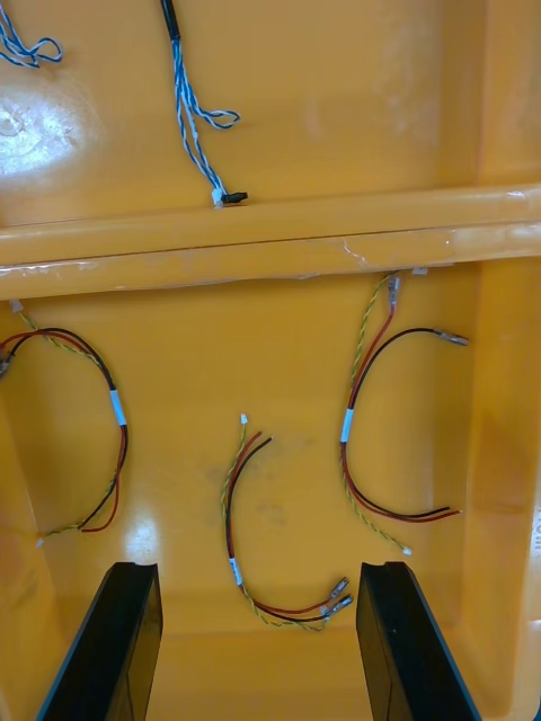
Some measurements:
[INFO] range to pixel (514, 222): 19 cm
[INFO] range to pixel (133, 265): 20 cm
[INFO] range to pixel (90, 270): 20 cm
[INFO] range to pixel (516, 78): 20 cm
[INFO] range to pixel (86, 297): 27 cm
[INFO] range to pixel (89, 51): 23 cm
